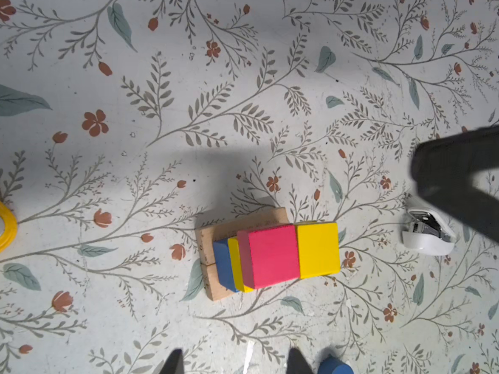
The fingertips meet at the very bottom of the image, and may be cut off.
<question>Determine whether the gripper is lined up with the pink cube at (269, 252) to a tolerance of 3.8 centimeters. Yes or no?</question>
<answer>yes</answer>
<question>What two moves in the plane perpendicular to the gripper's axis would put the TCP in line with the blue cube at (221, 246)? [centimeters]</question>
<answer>It's 1 centimeter to the left and 2 centimeters down in the gripper's frame.</answer>
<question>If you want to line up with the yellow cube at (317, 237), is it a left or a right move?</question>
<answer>Right for the yellow cube at (317, 237).</answer>
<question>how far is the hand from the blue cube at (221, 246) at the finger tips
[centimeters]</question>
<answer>10 centimeters in a straight line.</answer>
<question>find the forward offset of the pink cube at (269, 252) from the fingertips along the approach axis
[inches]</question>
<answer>That'd be 3 inches.</answer>
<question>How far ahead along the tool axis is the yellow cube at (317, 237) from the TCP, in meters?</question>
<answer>Roughly 0.08 meters.</answer>
